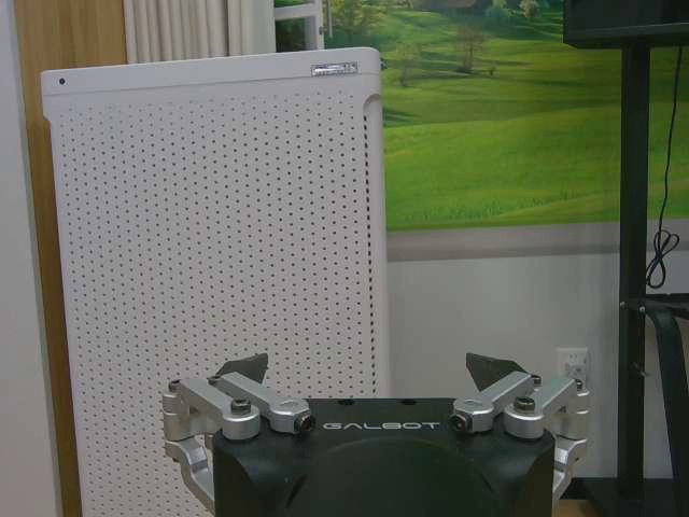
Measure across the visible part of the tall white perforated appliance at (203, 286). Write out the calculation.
Physical size ≈ 55.2 cm
Edges: (65, 297), (386, 273)
Apparent size = √((386 − 65)² + (297 − 273)²) = 322 px
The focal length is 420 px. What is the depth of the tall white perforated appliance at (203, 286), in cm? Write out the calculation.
Distance = focal length × physical size ÷ apparent size = 420 × 55.2 ÷ 322 = 72.0 cm
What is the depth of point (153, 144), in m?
0.684
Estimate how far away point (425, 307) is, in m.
1.207
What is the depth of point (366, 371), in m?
0.687
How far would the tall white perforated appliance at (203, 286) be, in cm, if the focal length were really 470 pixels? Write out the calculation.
Distance = focal length × physical size ÷ apparent size = 470 × 55.2 ÷ 322 = 80.6 cm
